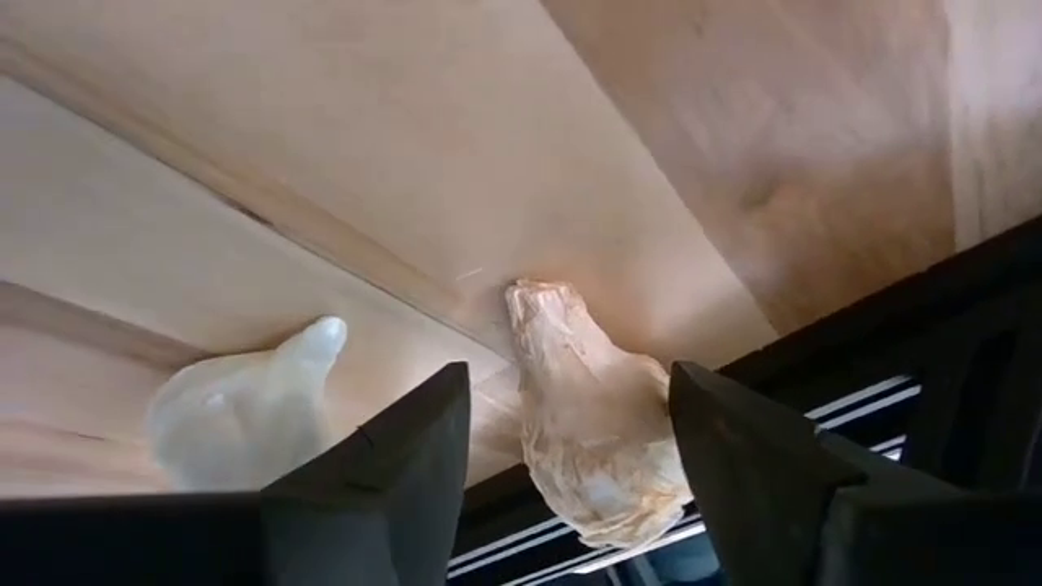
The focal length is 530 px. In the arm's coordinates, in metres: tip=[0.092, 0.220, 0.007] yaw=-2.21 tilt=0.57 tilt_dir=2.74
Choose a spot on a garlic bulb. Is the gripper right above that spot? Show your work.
Garlic bulb: pixel (582, 419)
Spot straight below the gripper: (585, 385)
Error right in the picture: about -0.001 m
Error up in the picture: about -0.005 m
Picture right, in the arm's axes = (cos(yaw), sin(yaw)) = (cos(-2.21), sin(-2.21)) = (-0.597, -0.803)
Picture up, in the arm's axes = (-sin(yaw), cos(yaw)) = (0.803, -0.597)
Move = error right * picture right + error up * picture up = -0.001 * (-0.597, -0.803) + (-0.005) * (0.803, -0.597) = (-0.003, 0.004) m
Target = tip + move = (0.092, 0.220) + (-0.003, 0.004) = (0.089, 0.224) m
Distance to move = sqrt((-0.003)^2 + 0.004^2) = 0.005 m
Lined up (within 0.02 m)? 0.005 < 0.02, so yes
